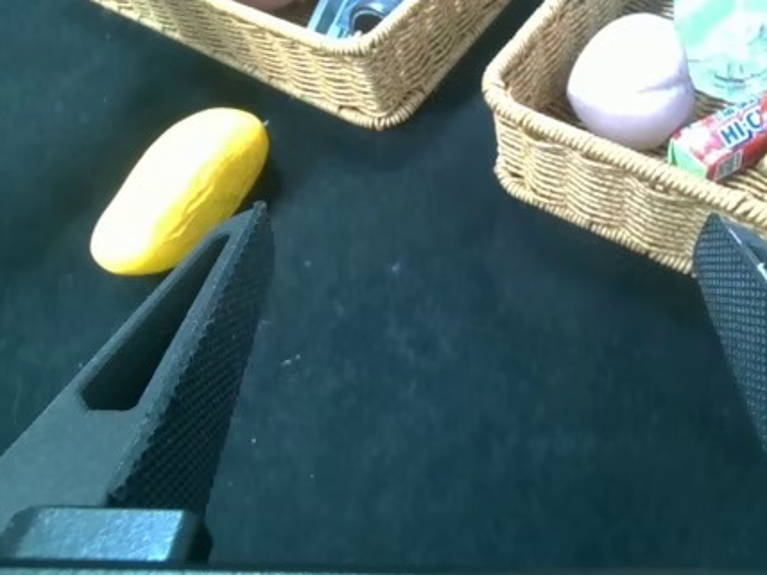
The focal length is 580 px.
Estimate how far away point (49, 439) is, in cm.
7.5
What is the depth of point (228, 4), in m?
0.36
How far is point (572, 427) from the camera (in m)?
0.26
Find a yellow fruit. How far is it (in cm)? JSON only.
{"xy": [196, 172], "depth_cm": 32.4}
